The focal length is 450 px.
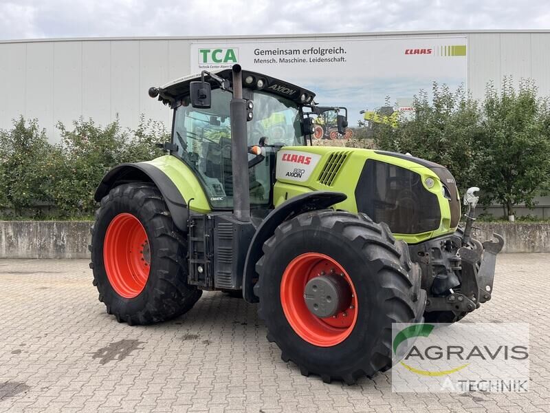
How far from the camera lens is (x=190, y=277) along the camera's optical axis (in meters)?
4.62

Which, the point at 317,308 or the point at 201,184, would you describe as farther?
the point at 201,184

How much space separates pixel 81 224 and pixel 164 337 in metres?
6.78

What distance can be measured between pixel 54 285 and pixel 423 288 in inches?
243

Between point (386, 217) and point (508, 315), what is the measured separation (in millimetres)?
2671

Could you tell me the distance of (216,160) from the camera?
4.79 m

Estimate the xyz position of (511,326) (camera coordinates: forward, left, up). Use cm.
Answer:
(492, -257, -131)

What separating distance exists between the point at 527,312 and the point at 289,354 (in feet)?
11.7

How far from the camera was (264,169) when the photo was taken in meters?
4.66

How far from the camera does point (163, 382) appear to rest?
3525mm

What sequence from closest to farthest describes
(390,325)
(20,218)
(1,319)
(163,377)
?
(390,325)
(163,377)
(1,319)
(20,218)

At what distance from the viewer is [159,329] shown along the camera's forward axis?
16.2 feet

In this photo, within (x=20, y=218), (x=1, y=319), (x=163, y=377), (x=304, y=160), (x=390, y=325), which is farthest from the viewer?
(x=20, y=218)

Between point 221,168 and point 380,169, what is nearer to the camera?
point 380,169

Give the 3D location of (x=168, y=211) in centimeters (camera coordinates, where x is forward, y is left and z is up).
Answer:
(482, 114, -6)

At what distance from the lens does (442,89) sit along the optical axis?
39.2 ft

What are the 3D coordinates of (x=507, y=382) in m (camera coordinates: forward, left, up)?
(3.47, -1.79, -1.35)

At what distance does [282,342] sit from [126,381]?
1256 millimetres

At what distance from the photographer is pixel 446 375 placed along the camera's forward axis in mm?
3621

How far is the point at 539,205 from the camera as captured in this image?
12.2 metres

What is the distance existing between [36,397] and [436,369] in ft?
10.2

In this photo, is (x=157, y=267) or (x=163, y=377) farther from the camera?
(x=157, y=267)

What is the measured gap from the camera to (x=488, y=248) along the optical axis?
4359mm
